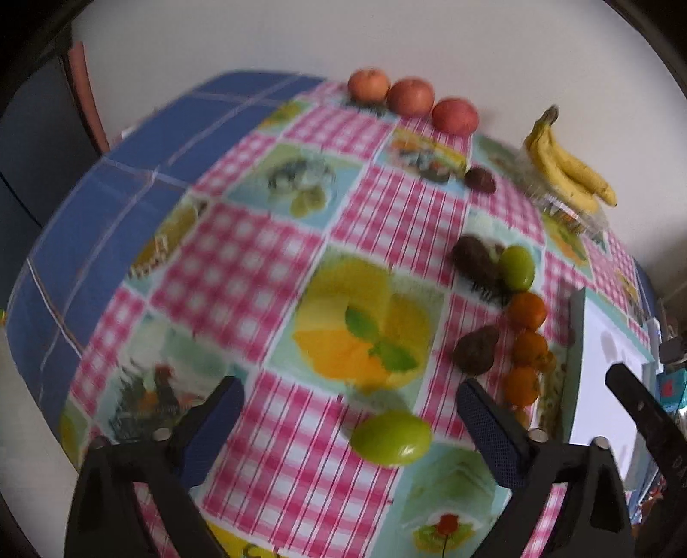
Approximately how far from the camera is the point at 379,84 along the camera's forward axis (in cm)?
31.0

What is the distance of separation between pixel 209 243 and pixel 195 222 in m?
0.035

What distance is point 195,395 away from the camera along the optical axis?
0.161 meters

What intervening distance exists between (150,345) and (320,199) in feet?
0.673

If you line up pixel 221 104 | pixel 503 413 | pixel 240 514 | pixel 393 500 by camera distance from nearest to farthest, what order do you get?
pixel 503 413, pixel 240 514, pixel 393 500, pixel 221 104

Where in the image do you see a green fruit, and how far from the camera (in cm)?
[391,437], 14.2 cm

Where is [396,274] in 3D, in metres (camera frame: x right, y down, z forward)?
(0.042, -0.023, 0.222)

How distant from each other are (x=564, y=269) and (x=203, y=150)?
493 millimetres

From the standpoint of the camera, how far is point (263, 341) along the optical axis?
0.185 m

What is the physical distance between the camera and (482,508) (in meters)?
0.148

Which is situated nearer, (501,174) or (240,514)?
(240,514)

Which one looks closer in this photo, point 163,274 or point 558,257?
point 163,274

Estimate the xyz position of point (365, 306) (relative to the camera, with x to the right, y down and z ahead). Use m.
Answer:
(0.014, 0.004, 0.207)

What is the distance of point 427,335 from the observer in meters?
0.205

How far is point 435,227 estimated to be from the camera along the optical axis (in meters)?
0.251

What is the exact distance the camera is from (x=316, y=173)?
25.8 cm

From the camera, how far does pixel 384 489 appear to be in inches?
6.00

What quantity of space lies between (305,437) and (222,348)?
8.8cm
